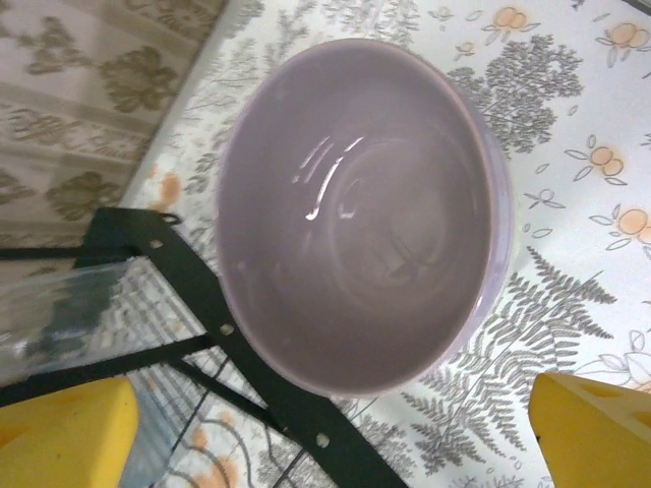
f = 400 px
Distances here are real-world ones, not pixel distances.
Question: Give me the direct distance from the spot at [105, 135] to the spot at [285, 200].
Answer: 25.4 cm

Question: What distance is the spot at [285, 200] from the camera at?
Answer: 23.6 cm

Question: Along the viewing direction, how far away is the spot at [67, 192]?
Answer: 40.0 cm

Question: Who's closer to the camera, the spot at [211, 314] or the spot at [105, 135]?
Answer: the spot at [211, 314]

Question: Please report the distance between the lens and the spot at [313, 400].
Answer: 25.3 cm

